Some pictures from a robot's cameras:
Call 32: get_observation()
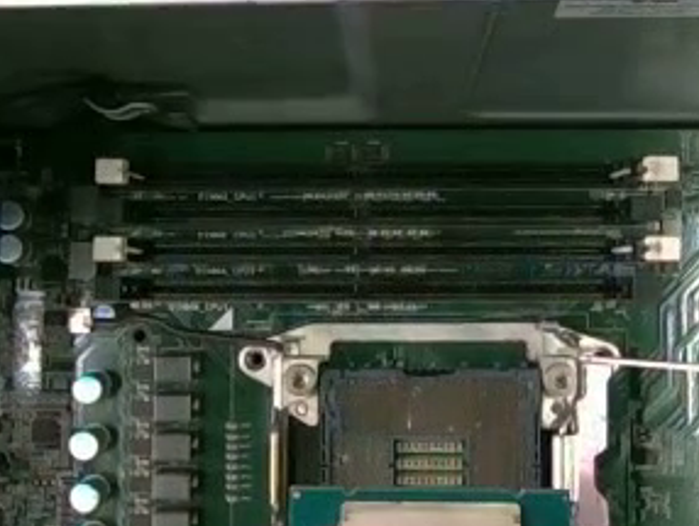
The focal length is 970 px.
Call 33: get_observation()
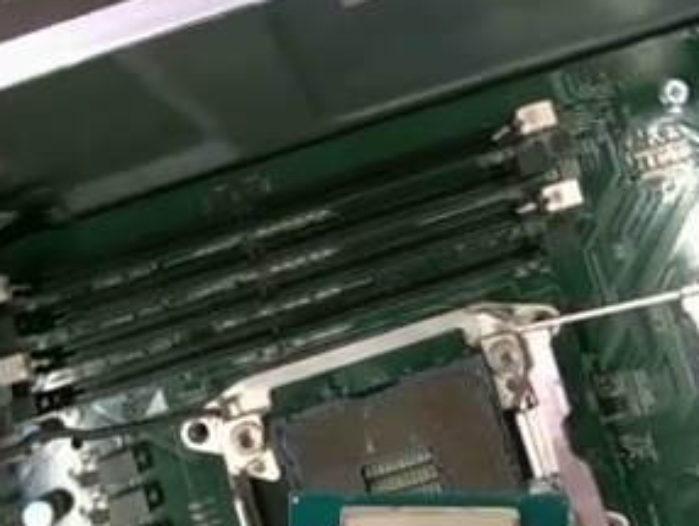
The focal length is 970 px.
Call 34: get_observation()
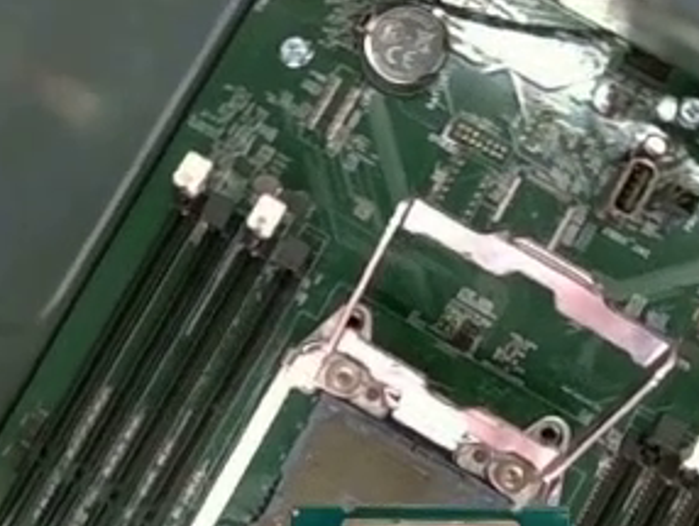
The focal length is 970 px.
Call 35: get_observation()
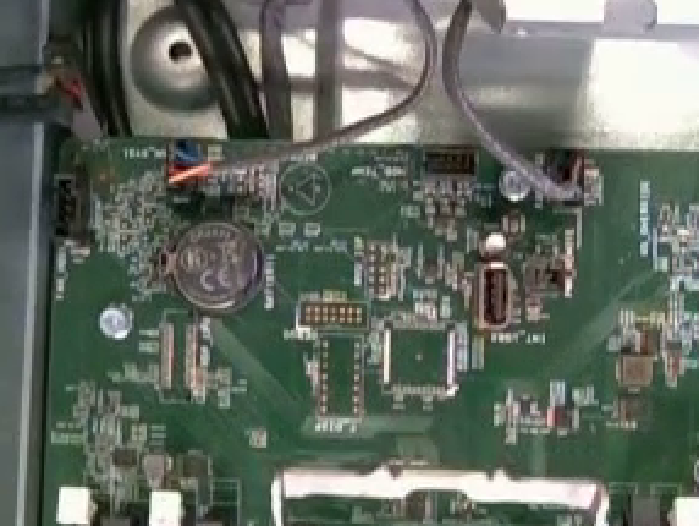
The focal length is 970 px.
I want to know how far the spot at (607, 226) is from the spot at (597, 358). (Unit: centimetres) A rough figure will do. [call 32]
4
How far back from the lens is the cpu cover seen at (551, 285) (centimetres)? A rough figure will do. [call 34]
24
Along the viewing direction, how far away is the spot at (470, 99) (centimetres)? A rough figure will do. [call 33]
25
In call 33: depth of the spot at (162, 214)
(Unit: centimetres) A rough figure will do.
26
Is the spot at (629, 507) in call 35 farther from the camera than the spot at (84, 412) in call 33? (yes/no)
no
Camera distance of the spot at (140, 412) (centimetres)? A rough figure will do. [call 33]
26
